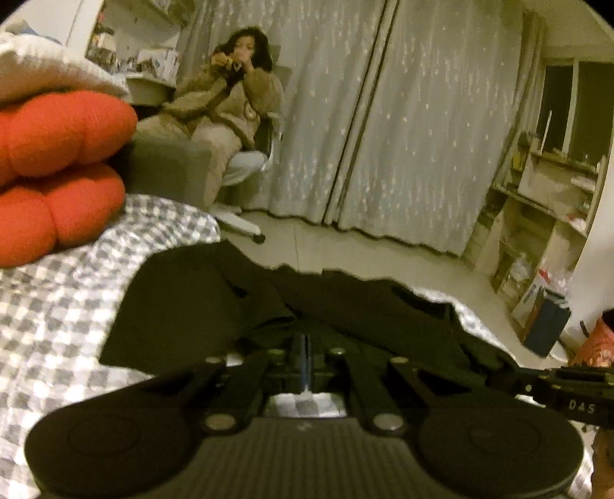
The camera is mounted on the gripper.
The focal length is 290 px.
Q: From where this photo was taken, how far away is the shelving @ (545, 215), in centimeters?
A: 142.2 centimeters
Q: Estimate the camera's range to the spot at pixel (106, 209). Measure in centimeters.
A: 34.5 centimeters
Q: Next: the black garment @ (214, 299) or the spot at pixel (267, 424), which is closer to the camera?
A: the spot at pixel (267, 424)
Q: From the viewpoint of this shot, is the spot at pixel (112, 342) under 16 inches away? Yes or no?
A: yes
